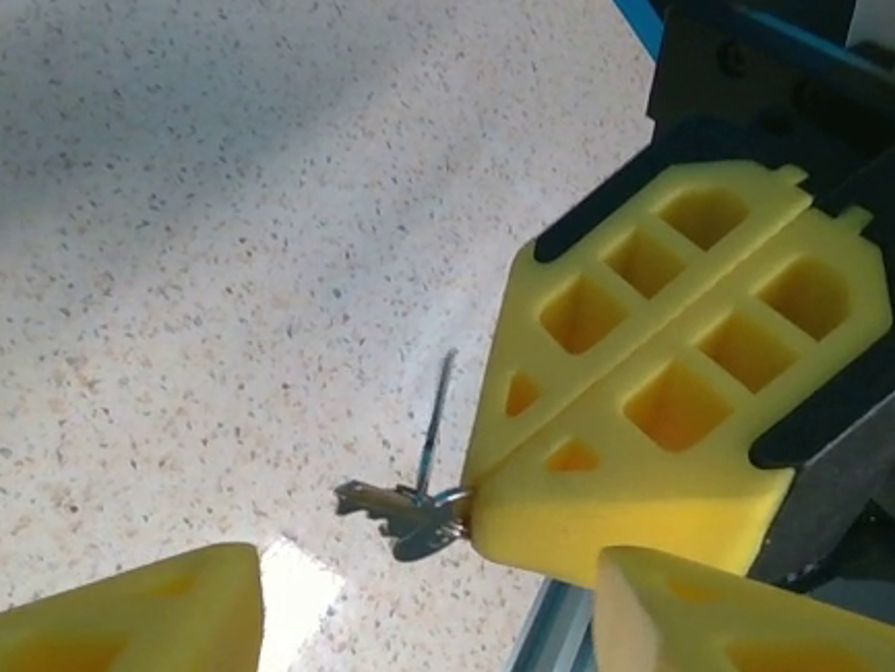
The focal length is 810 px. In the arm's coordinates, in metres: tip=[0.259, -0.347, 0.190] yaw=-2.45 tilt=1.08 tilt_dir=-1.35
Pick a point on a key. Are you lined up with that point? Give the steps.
Key: pixel (410, 511)
Going straight down, the gripper lands at: (12, 622)
Error right in the image ~ 0.007 m
Error up in the image ~ 0.010 m
Image right, in the arm's axes = (cos(yaw), sin(yaw)) = (cos(-2.45), sin(-2.45)) = (-0.770, -0.638)
Image up, in the arm's axes = (-sin(yaw), cos(yaw)) = (0.638, -0.770)
Move = error right * image right + error up * image up = 0.007 * (-0.770, -0.638) + 0.010 * (0.638, -0.770) = (0.001, -0.012) m
Goal = tip + move = (0.259, -0.347) + (0.001, -0.012) = (0.260, -0.359) m
Length of the move = sqrt(0.001**2 + (-0.012)**2) = 0.012 m
Lined up (within 0.02 m)? 0.012 < 0.02, so yes
